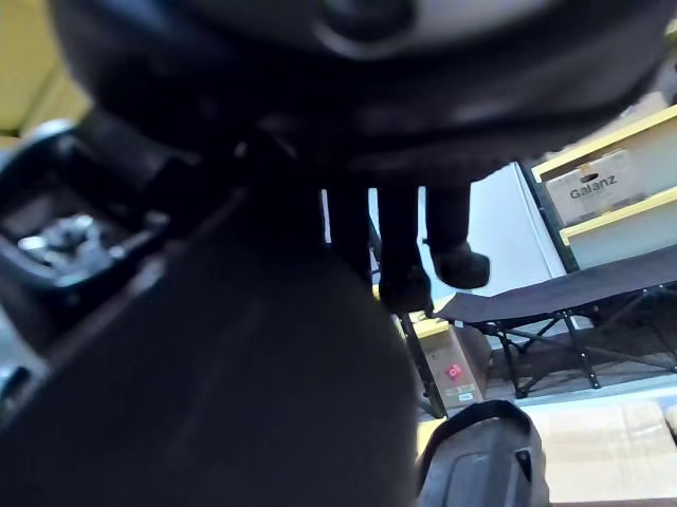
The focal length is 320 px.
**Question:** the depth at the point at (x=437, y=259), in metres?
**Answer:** 0.123 metres

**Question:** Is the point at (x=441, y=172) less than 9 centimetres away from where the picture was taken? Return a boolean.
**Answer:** true

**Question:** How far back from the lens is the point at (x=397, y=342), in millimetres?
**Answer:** 79 millimetres

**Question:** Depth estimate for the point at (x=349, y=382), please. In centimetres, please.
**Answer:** 6.3 centimetres

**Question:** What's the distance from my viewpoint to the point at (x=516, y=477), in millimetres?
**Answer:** 314 millimetres

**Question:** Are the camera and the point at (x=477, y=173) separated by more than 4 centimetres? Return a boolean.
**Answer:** true

